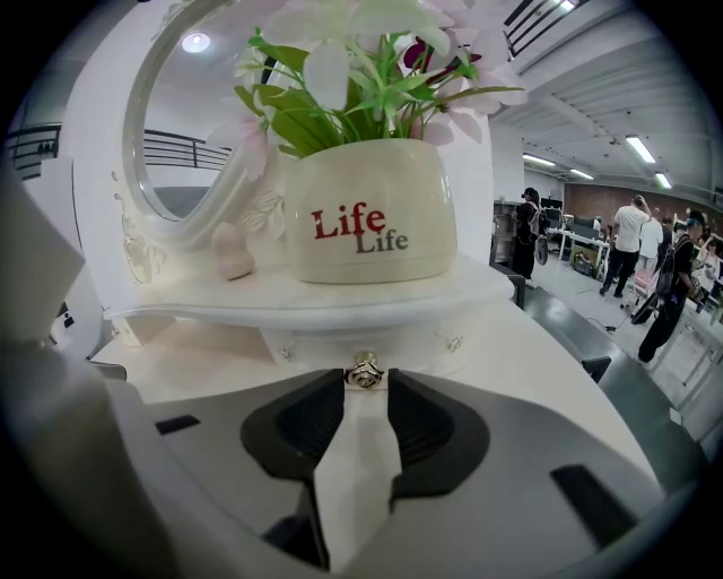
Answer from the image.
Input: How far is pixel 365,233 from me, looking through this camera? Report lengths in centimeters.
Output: About 8.2 centimeters.
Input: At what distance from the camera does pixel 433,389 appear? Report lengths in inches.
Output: About 2.9 inches.
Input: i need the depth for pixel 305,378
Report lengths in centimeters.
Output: About 9.1 centimeters.
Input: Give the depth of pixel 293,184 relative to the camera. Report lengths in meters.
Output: About 0.089 meters.
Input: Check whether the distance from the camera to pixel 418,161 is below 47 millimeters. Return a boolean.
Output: False
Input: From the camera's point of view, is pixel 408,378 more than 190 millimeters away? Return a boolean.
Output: False
